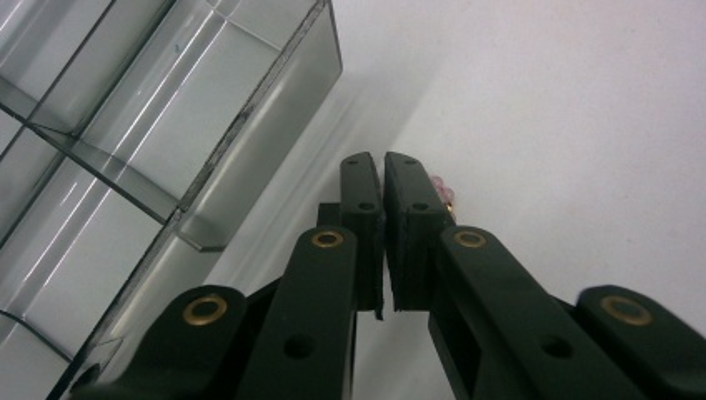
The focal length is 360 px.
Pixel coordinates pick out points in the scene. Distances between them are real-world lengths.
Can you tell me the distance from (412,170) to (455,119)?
0.031m

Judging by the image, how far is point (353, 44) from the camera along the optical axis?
0.392 feet

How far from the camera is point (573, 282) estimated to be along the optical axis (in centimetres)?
10.4

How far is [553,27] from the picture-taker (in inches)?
4.49

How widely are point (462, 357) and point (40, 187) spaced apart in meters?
0.135

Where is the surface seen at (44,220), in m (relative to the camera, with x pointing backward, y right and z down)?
(-0.117, -0.101, 0.007)

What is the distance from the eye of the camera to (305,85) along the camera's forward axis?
0.092 metres

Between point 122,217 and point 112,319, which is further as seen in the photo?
point 122,217

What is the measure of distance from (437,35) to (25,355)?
0.547 feet

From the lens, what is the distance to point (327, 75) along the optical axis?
0.336ft

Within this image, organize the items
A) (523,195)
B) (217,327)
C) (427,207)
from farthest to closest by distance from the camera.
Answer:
(523,195) > (427,207) > (217,327)

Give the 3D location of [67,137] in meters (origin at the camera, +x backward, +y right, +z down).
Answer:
(-0.107, -0.086, -0.019)

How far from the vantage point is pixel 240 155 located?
3.17 inches

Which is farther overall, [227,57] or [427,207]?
[227,57]

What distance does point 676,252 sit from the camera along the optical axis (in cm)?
10.3

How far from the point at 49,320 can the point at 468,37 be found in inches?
6.42

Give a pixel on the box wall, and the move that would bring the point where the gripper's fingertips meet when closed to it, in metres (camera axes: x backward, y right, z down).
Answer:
[267,142], offset (0.020, -0.032, -0.017)

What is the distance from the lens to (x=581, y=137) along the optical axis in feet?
0.358
